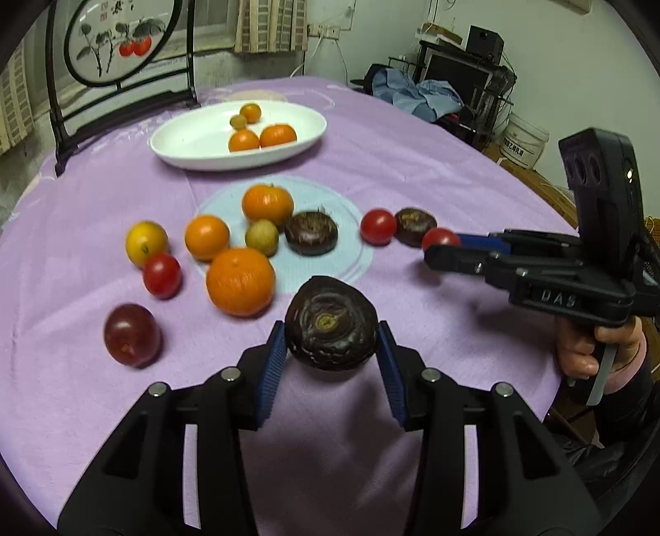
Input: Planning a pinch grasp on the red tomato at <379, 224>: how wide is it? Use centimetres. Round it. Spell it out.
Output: Three centimetres
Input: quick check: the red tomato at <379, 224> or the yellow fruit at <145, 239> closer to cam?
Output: The yellow fruit
